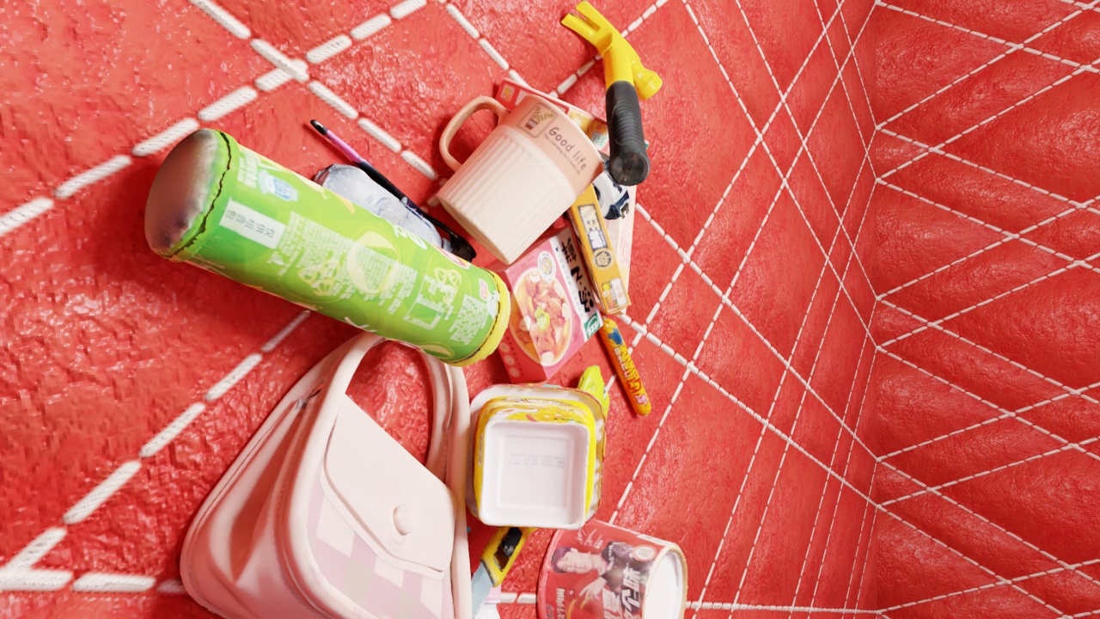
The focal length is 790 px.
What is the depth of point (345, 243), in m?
0.43
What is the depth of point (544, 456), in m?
0.55
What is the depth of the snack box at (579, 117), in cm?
72.4
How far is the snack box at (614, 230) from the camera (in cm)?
82.8
